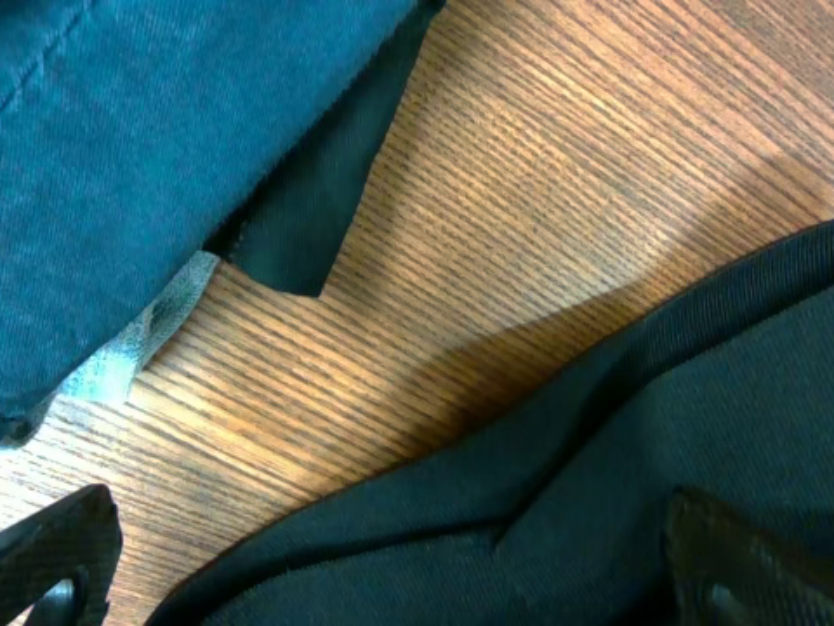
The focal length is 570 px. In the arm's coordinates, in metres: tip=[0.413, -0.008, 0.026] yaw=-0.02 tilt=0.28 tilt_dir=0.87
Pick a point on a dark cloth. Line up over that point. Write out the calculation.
Dark cloth: pixel (760, 399)
Spot straight below the gripper: (362, 421)
Offset right in the picture ≈ 0.092 m
Offset up in the picture ≈ 0.006 m
Picture right, in the arm's axes = (cos(yaw), sin(yaw)) = (cos(-0.02), sin(-0.02)) = (1.000, -0.020)
Picture up, in the arm's axes = (-sin(yaw), cos(yaw)) = (0.020, 1.000)
Move = offset right × picture right + offset up × picture up = 0.092 × (1.000, -0.020) + 0.006 × (0.020, 1.000) = (0.092, 0.004) m
Goal = tip + move = (0.413, -0.008) + (0.092, 0.004) = (0.505, -0.004) m
Distance to move = √(0.092² + 0.004²) = 0.092 m
Lined up to begin with (within 0.02 m)? 0.092 ≥ 0.02, so no
